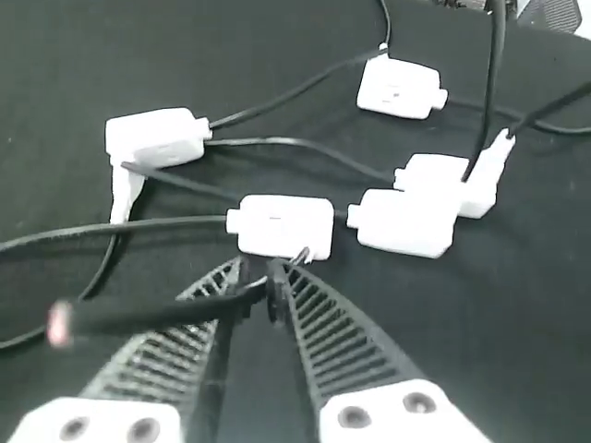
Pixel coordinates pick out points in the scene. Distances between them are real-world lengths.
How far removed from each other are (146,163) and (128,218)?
3.3cm

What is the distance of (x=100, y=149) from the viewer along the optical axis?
25.9cm

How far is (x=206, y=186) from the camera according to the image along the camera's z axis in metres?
0.240

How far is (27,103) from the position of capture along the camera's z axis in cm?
27.3

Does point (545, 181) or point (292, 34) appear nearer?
point (545, 181)

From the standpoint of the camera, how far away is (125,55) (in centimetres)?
29.9

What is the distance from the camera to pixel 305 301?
114mm

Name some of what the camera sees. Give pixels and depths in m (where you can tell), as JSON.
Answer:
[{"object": "thin black cord", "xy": [138, 313]}, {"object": "white plug block", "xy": [283, 224], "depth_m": 0.214}]

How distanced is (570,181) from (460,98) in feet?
0.298

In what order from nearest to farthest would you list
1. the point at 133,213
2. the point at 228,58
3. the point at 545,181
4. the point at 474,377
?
the point at 474,377, the point at 133,213, the point at 545,181, the point at 228,58

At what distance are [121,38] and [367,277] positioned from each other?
24.5 centimetres

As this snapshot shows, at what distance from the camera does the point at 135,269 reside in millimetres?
224

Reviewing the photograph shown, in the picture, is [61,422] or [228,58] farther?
[228,58]

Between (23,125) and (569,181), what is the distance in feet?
1.149

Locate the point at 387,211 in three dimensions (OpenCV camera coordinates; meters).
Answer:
(0.053, -0.002, 0.228)

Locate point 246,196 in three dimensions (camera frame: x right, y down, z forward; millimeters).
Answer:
(-26, -11, 246)

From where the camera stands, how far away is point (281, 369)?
0.673 ft

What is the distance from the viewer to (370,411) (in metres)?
0.076
